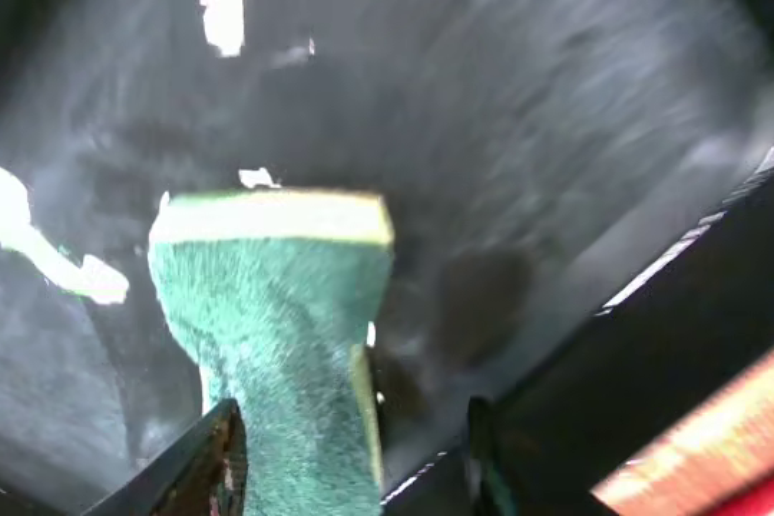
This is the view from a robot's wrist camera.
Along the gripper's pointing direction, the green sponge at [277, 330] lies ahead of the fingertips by 1.4 inches.
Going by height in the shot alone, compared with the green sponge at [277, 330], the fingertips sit lower.
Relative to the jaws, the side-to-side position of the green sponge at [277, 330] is 0.8 inches left.
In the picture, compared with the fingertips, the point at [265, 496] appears lower.
